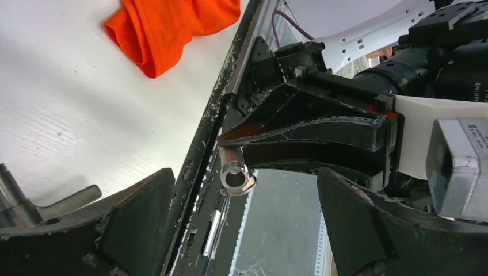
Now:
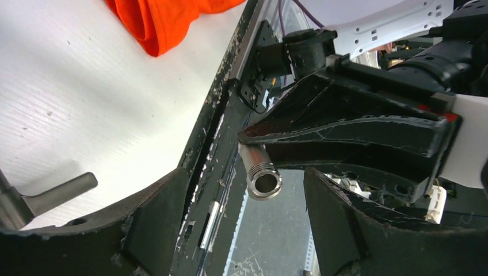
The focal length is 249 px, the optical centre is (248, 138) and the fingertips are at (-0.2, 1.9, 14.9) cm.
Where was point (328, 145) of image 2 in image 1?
[297, 145]
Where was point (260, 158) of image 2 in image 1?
[233, 158]
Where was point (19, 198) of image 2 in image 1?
[33, 209]
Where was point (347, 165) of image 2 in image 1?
[313, 163]
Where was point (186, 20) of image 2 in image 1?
[180, 43]
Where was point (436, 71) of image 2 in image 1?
[393, 76]
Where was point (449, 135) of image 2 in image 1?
[393, 132]
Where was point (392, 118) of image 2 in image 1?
[341, 118]
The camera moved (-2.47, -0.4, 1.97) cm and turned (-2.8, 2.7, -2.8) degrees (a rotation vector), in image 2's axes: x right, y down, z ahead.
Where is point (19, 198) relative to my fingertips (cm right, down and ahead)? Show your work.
Same point in image 1: (33, 209)
Lens distortion: small, but the parallax is too slight for a reliable depth
Depth ≈ 18.3 cm
Right of the camera ≈ -17.0 cm
Down from the camera ≈ 4.4 cm
Offset = (right, down, depth) - fingertips = (-17.0, 4.4, 18.3) - (-0.2, 1.9, 14.9) = (-16.8, 2.5, 3.4) cm
Between the fingers? no
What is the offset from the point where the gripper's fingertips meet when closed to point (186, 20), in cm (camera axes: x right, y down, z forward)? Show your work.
Same point in image 1: (180, 43)
Lens distortion: small
Corrected for the turn = (180, 43) rotated by (2.8, -2.7, 2.8) degrees = (171, 24)
Parallax in x = 171 - 186 = -15 px
Pixels from centre = 171 - 248 = -77 px
Depth = (focal length × move right - pixels from centre × move ahead) / parallax = (249 × (-2.47) - (-77) × 1.97) / (-15) = (-615.03 - (-151.69)) / (-15) = -463.34 / (-15) = 30.9 cm
Right of the camera ≈ -7.7 cm
Down from the camera ≈ -14.8 cm
Offset = (right, down, depth) - fingertips = (-7.7, -14.8, 30.9) - (-0.2, 1.9, 14.9) = (-7.5, -16.7, 16.0) cm
Between the fingers? no
